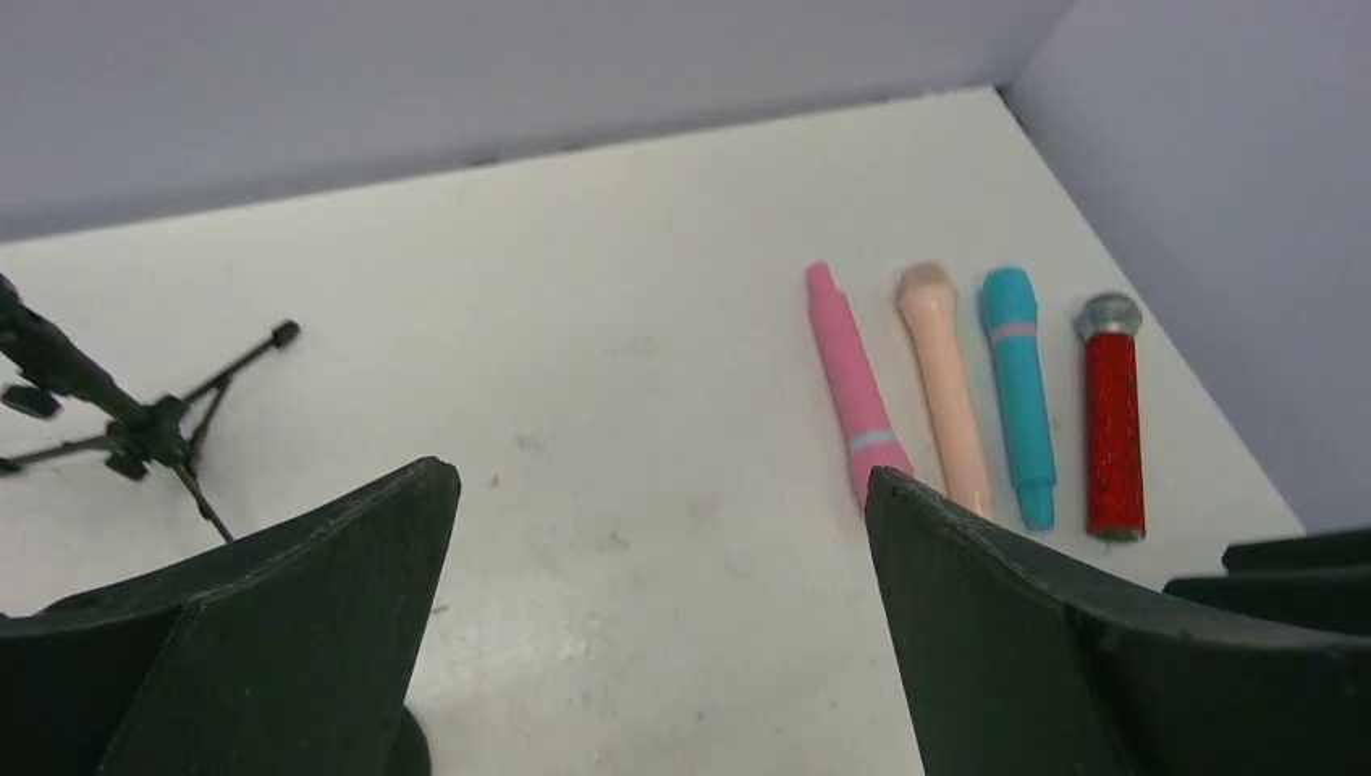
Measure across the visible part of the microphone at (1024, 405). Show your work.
Real size ≈ 23.1 cm
Edge pixels: (1002, 269), (1045, 529)
Apparent size = √((1045 - 1002)² + (529 - 269)²) = 264 px
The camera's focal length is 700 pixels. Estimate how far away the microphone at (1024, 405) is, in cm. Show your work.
Depth = focal length × real size / apparent size = 700 × 23.1 / 264 = 61.3 cm
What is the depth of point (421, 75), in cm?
51.8
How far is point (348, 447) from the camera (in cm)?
49.0
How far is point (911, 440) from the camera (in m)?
0.579
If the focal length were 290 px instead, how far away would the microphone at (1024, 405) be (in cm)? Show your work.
Depth = focal length × real size / apparent size = 290 × 23.1 / 264 = 25.4 cm
